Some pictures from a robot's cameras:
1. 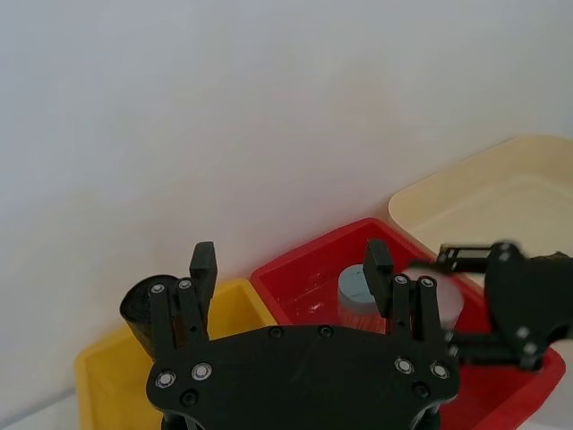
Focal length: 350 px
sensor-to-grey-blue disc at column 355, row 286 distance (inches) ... 13.8
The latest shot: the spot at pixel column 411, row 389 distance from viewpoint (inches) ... 3.7
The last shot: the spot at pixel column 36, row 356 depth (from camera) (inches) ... 13.2
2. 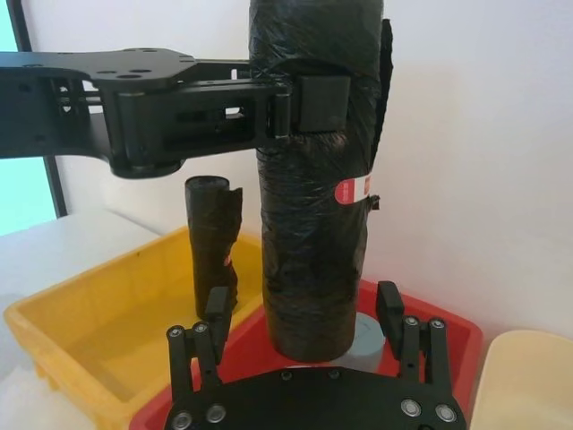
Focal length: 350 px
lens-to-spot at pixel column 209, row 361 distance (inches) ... 4.5
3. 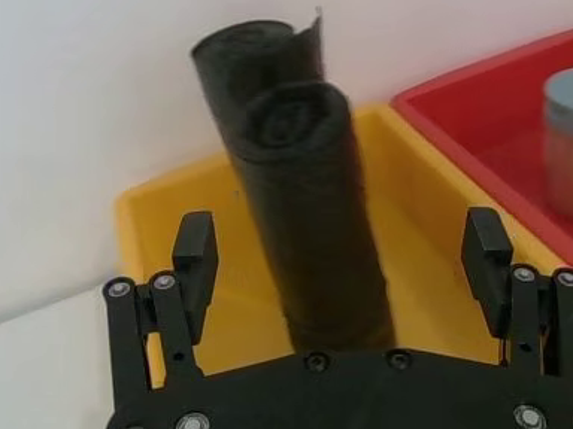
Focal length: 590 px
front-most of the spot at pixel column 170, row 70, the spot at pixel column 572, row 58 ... spot at pixel column 170, row 70
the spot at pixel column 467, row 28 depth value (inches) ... 17.4
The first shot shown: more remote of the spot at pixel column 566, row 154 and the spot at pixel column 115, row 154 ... spot at pixel column 566, row 154
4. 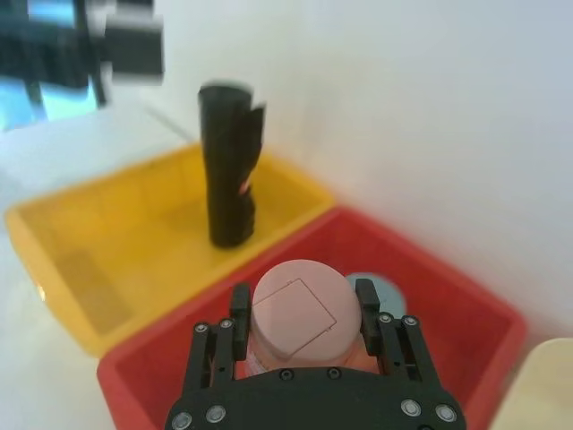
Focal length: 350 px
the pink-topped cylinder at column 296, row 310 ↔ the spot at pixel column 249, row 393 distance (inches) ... 2.0
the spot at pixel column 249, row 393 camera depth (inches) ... 4.0
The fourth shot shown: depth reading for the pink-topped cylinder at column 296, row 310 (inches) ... 5.9
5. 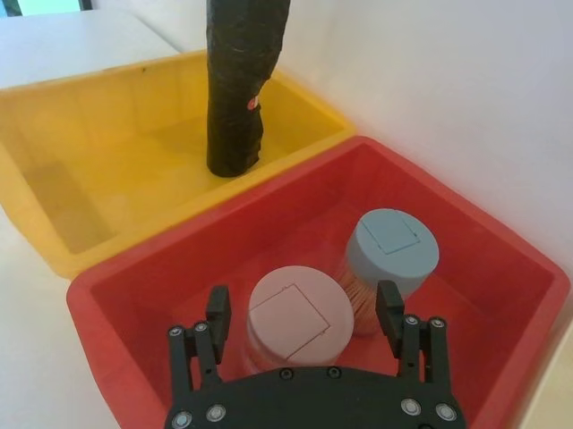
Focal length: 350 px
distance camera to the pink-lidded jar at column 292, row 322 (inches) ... 6.2
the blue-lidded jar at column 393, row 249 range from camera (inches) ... 7.8
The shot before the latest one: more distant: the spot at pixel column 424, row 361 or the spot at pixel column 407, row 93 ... spot at pixel column 407, row 93
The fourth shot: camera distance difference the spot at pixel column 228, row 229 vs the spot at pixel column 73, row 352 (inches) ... 3.5
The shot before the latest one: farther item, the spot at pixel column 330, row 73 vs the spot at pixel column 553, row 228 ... spot at pixel column 330, row 73
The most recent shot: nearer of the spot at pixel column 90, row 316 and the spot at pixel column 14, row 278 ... spot at pixel column 90, row 316
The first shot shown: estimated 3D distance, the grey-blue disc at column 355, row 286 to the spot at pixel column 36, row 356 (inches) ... 12.5
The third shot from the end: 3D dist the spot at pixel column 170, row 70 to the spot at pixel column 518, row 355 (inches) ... 11.5
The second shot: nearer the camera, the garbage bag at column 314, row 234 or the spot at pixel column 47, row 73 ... spot at pixel column 47, row 73
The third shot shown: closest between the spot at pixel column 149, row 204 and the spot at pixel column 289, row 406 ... spot at pixel column 289, row 406
